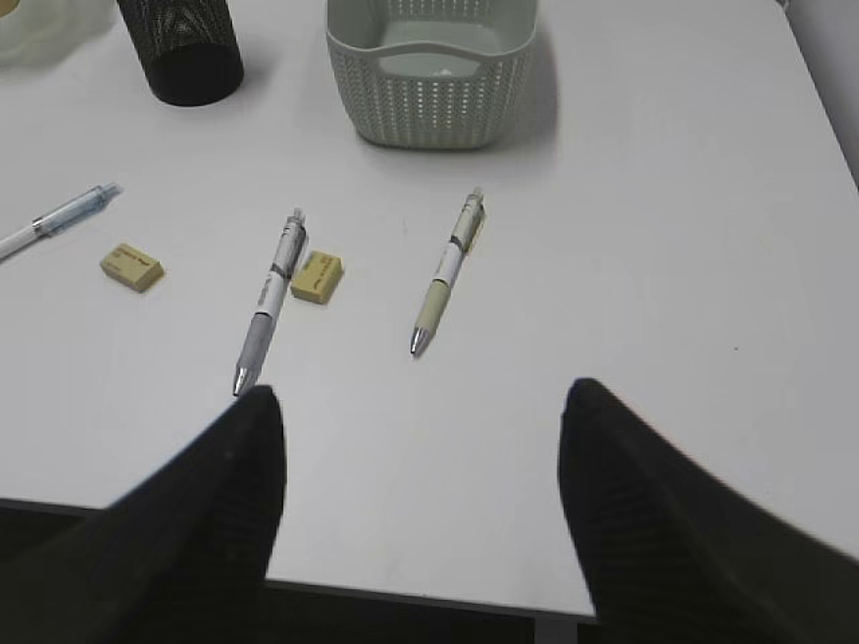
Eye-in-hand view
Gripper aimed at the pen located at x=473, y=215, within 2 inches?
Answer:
Nope.
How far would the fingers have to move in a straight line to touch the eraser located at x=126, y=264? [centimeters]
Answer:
Around 35.6 centimeters to the eraser located at x=126, y=264.
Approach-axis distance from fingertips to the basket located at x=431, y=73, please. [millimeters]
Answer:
Close to 390 millimeters.
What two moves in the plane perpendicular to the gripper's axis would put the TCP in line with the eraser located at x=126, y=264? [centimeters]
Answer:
The gripper should go 18.3 centimeters left and 8.1 centimeters down.
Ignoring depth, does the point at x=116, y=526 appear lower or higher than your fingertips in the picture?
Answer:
In the picture, the point at x=116, y=526 appears lower than the fingertips.
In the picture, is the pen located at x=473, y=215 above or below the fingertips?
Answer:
In the picture, the pen located at x=473, y=215 is above the fingertips.
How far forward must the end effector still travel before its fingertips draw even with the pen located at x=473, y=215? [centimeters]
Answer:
Looks like 33.2 centimeters.
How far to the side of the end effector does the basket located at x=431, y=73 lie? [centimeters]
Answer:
Around 1.1 centimeters right.
